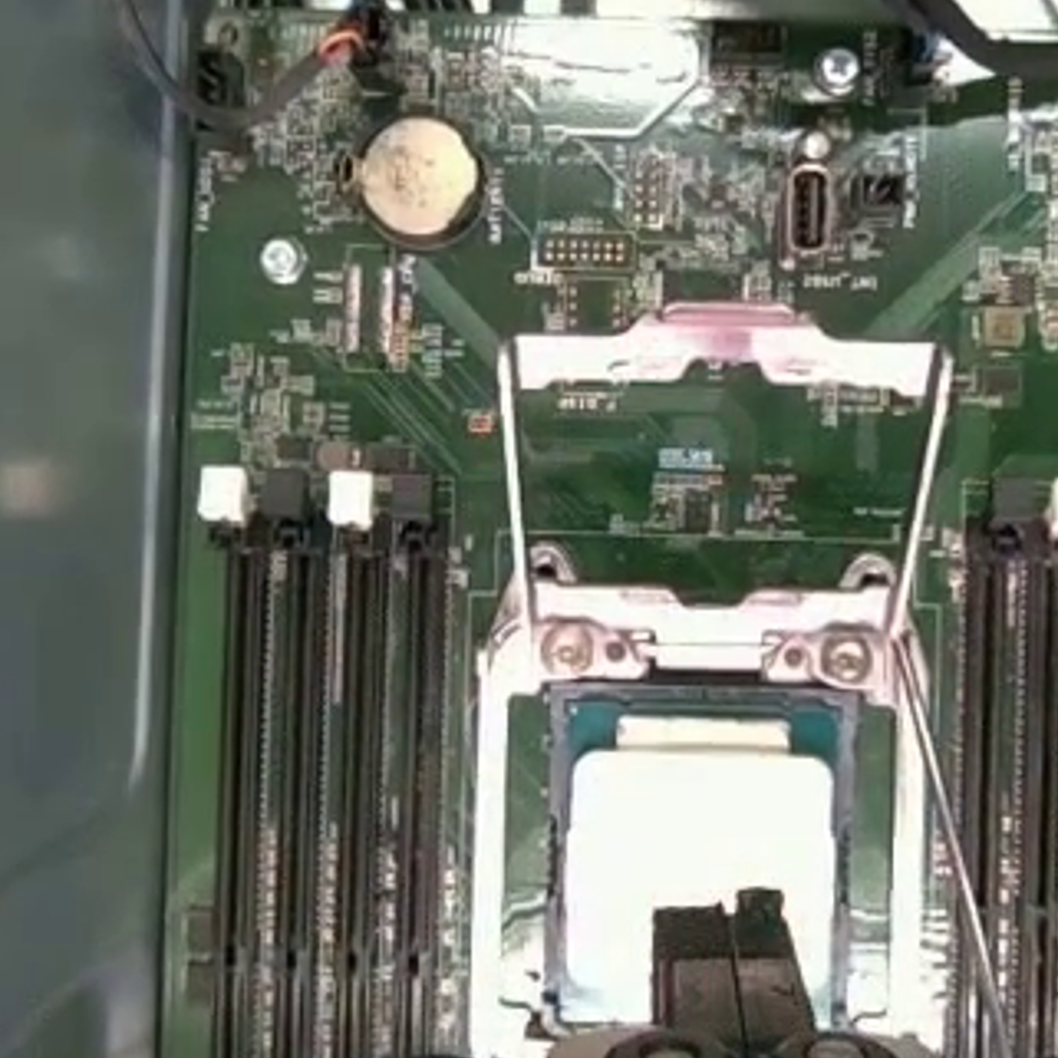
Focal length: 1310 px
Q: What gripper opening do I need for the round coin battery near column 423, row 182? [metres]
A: 0.022 metres.
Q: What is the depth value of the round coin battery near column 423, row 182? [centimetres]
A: 21.9 centimetres.
